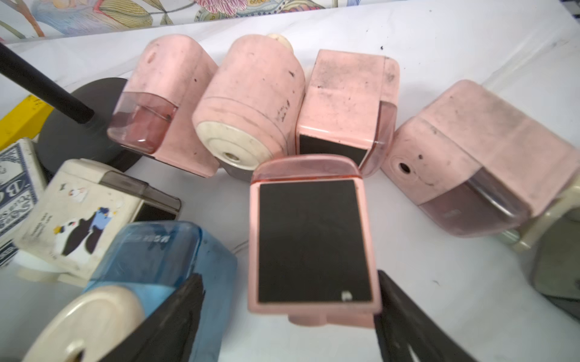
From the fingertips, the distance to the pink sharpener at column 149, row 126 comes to 0.110 meters.
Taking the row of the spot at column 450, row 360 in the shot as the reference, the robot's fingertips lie above it.
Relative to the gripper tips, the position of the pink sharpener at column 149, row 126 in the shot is higher.
